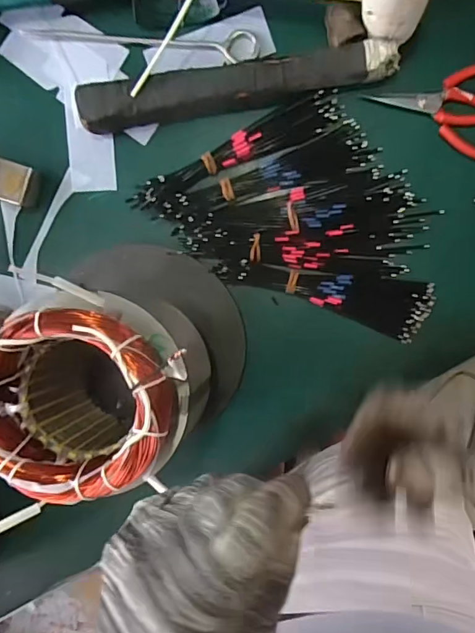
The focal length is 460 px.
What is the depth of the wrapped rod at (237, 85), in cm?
42.8
